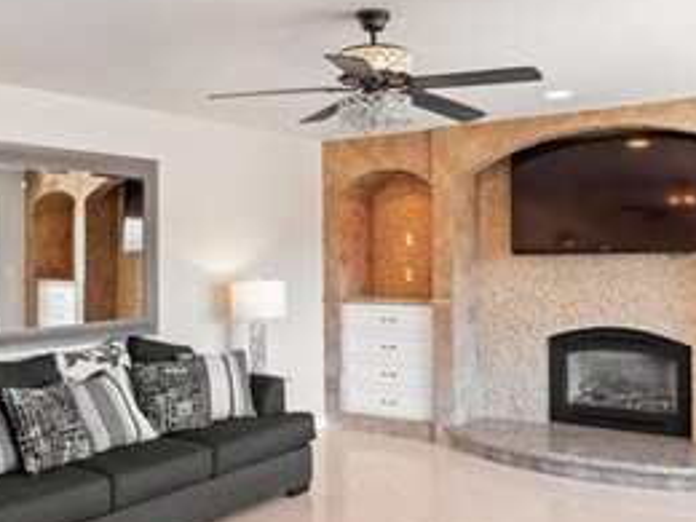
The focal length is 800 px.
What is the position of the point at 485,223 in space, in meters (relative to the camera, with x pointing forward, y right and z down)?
(6.63, 1.13, -0.31)

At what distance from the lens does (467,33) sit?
11.6 feet

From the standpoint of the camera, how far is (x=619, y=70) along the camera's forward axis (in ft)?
14.4

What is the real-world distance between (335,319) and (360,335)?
0.92 feet

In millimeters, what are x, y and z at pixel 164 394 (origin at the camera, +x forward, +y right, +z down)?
(4491, -1046, 758)

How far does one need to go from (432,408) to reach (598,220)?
6.33 ft

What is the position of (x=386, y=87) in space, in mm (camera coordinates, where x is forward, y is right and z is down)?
(3293, 155, -718)

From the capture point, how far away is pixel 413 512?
4608 mm

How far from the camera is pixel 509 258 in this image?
651 cm

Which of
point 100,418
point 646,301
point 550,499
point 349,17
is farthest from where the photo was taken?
point 646,301

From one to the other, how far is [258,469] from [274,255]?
221 centimetres

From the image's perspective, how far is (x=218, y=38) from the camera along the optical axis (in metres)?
3.57

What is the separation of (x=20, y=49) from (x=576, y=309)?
4362mm

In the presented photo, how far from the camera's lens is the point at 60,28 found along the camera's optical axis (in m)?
3.37

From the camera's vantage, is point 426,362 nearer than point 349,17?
No

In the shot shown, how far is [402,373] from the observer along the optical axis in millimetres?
6541

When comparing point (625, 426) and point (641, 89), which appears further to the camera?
point (625, 426)

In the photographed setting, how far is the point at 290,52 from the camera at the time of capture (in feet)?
12.5

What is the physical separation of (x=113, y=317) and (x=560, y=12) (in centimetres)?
326

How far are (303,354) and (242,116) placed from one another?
215 cm

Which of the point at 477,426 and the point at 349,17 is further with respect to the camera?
the point at 477,426

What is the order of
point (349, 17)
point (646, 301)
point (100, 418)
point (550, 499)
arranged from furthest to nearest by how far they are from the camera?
point (646, 301)
point (550, 499)
point (100, 418)
point (349, 17)

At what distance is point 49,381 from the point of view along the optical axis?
4.03 m
